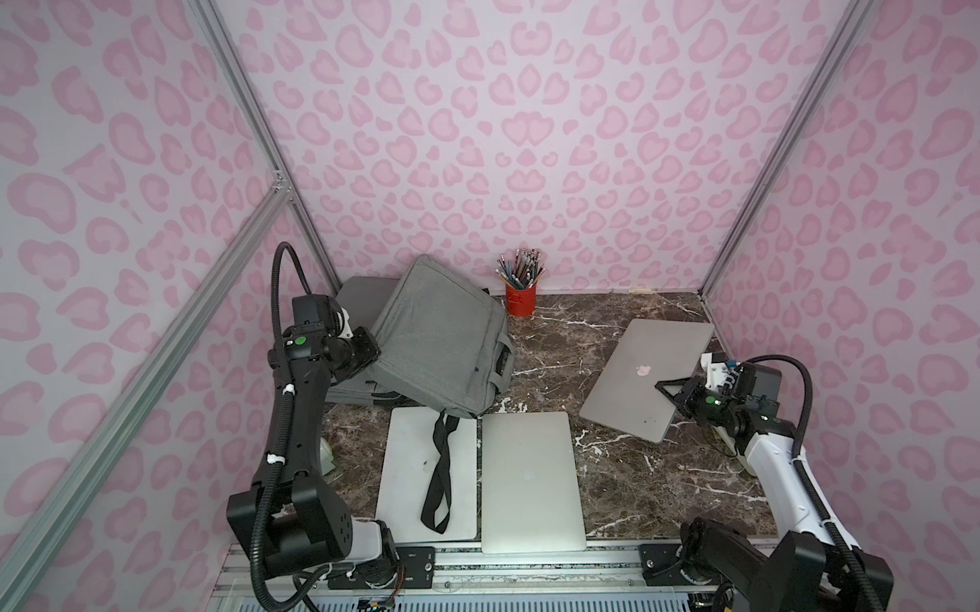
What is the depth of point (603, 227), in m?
1.089
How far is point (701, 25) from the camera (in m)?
0.747
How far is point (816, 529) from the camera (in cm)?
42.7
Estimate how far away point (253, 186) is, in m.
0.869
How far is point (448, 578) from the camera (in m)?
0.739
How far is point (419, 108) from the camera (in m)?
0.860
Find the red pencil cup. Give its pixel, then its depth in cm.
(520, 302), 112.2 cm
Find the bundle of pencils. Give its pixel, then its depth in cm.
(521, 273), 111.3 cm
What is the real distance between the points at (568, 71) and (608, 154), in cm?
21.4
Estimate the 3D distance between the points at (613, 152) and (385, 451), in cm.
90.6
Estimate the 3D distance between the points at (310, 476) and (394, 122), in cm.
78.2
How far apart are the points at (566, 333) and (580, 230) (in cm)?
30.3
